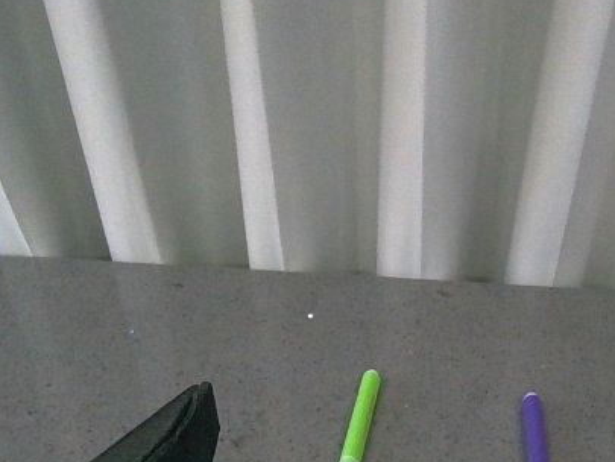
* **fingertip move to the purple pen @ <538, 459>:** right 3.6 inches / down 10.4 inches / forward 9.5 inches
